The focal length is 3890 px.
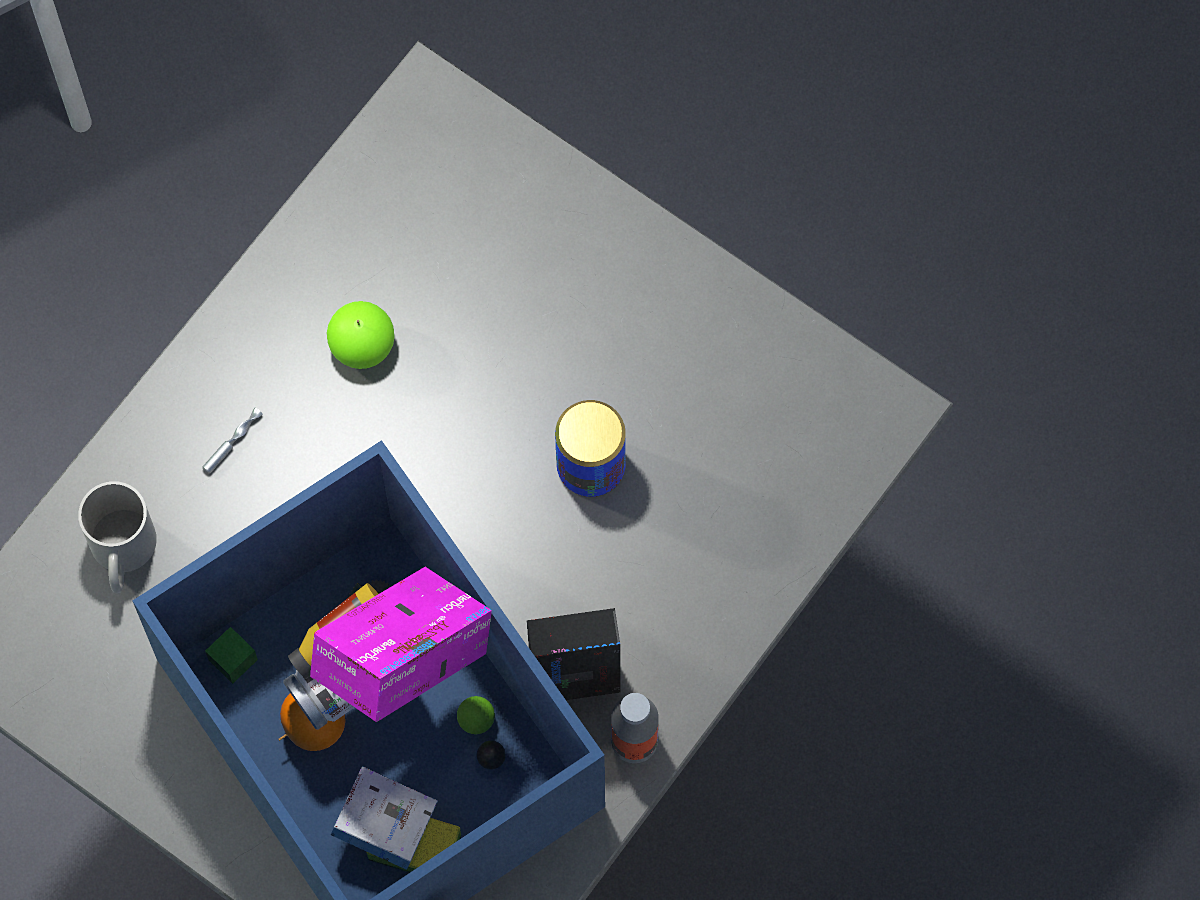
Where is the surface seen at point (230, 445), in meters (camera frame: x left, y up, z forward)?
(0.397, 0.005, 4.176)

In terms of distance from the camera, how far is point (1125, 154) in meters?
5.192

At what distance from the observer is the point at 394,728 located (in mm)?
4083

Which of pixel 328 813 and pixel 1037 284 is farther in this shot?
pixel 1037 284

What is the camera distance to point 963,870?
16.013 feet

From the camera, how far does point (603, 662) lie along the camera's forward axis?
3976 millimetres

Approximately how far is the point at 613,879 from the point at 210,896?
1.658 ft

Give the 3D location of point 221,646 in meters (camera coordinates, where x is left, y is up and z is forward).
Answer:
(0.396, -0.206, 4.074)

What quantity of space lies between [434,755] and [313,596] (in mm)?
217

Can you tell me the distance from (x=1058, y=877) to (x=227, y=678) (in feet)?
4.187

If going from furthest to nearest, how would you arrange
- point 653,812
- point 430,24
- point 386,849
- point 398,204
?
point 430,24 > point 653,812 > point 398,204 > point 386,849

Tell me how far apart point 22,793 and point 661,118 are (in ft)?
4.042

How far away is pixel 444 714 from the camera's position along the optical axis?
4087 millimetres

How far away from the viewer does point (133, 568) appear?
13.573 ft

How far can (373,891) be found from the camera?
402.7cm

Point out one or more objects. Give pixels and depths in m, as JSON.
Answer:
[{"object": "box", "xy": [400, 643], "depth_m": 3.833}]

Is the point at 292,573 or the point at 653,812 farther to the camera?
the point at 653,812

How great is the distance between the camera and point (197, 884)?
488.0 cm
